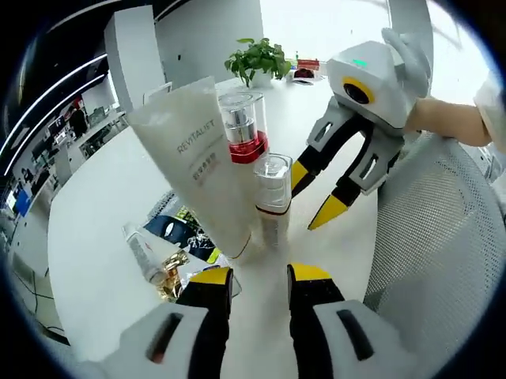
distance camera the small white bottle at (273, 169) Answer: approximately 12.2 cm
How wide is the small white bottle at (273, 169) from the gripper's point of view? Answer: approximately 2.9 cm
